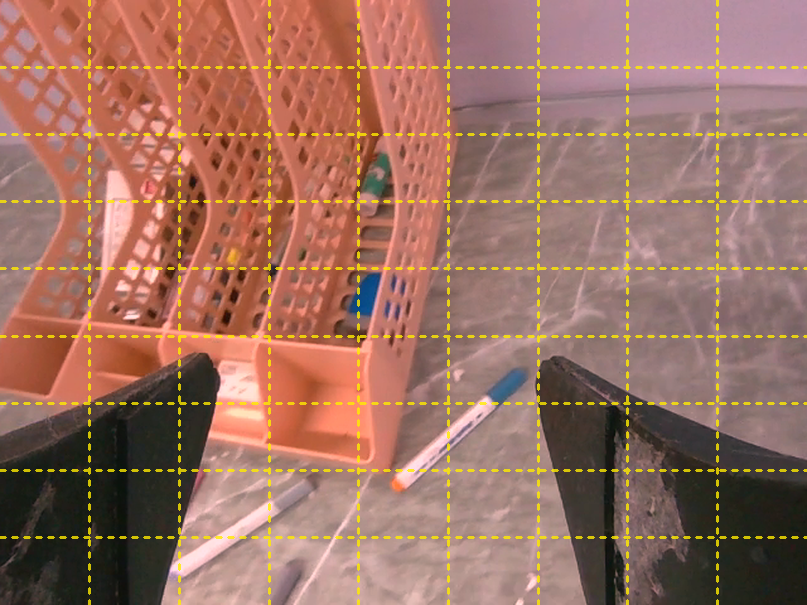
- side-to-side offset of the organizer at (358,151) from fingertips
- left by 3.1 cm
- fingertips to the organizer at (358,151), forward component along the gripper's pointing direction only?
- 34.6 cm
